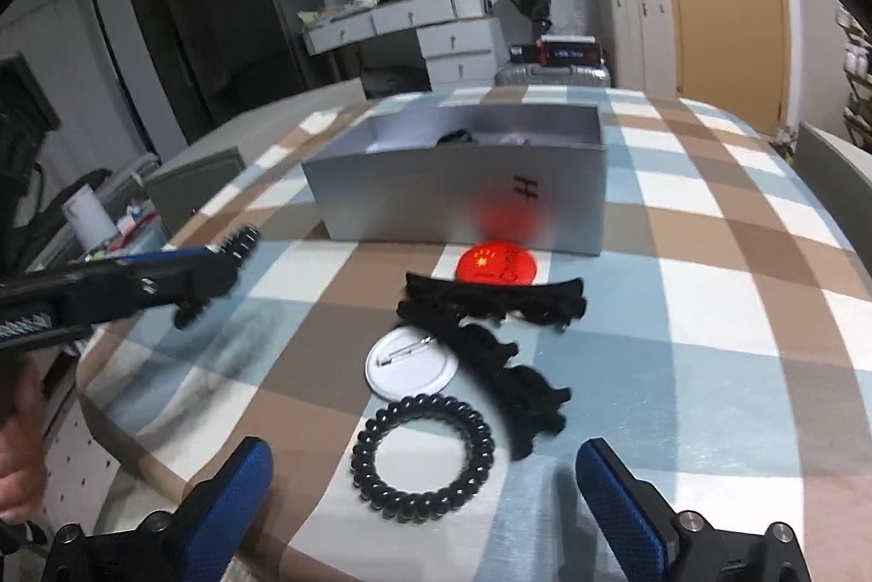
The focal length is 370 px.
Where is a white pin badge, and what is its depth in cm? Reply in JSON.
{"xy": [410, 364], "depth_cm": 16.4}
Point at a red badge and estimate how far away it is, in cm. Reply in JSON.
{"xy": [494, 264], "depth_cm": 19.2}
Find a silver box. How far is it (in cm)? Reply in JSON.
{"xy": [465, 196], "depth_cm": 19.3}
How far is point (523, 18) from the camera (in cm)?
138.0
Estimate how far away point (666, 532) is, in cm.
6.0
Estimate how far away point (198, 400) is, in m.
0.18
